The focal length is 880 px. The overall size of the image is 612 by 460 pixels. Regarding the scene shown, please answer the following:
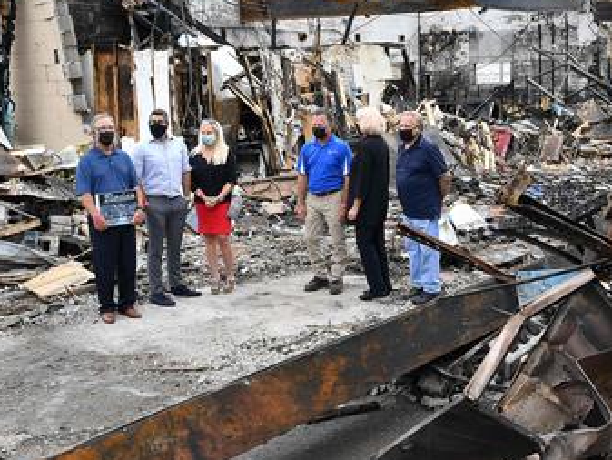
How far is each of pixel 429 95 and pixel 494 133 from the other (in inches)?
272

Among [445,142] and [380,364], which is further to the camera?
[445,142]

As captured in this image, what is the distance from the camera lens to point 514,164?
1604cm

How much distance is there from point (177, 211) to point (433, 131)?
8881 mm

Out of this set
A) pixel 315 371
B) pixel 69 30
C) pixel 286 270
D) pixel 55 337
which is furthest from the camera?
pixel 69 30

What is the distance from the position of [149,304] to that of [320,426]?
10.8 feet

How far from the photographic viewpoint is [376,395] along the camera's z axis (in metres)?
5.47

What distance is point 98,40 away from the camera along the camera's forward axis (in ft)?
47.9

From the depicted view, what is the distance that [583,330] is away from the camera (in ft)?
14.2

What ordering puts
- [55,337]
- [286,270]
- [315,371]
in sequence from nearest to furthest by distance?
[315,371], [55,337], [286,270]

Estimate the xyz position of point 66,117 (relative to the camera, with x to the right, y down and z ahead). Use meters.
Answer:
(-3.86, -1.82, 14.61)

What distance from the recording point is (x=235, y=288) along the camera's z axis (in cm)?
853

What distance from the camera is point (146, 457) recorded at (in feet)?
12.4

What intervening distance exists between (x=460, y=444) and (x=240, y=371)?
2816mm

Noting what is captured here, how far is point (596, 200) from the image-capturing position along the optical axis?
18.0ft

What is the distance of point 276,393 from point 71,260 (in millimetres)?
5704

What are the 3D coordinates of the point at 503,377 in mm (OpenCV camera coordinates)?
(1129, 840, 4975)

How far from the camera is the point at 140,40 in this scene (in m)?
14.9

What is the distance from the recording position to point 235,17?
17.5m

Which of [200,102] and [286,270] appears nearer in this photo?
[286,270]

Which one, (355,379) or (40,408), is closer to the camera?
(355,379)

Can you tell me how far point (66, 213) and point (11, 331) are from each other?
448 cm

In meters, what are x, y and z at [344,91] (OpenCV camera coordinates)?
(0.75, -2.68, 17.12)
